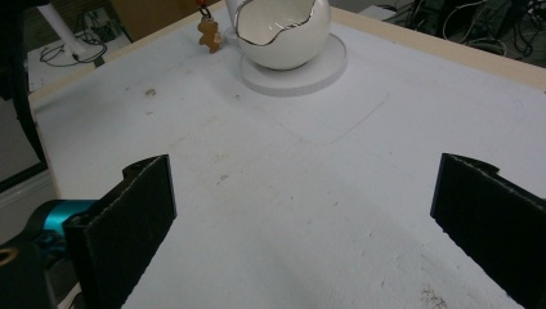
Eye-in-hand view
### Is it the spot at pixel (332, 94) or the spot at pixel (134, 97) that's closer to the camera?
spot at pixel (332, 94)

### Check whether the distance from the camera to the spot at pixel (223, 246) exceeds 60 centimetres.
No.

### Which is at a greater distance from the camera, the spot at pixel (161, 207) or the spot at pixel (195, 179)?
spot at pixel (195, 179)

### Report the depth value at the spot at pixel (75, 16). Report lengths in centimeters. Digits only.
248.1

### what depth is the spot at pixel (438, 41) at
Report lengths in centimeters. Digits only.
44.3

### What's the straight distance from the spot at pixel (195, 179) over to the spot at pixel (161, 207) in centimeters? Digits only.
24.9

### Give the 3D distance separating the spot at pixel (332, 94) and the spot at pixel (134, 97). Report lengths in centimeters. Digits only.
32.0

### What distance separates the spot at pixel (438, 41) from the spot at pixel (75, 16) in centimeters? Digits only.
306.2

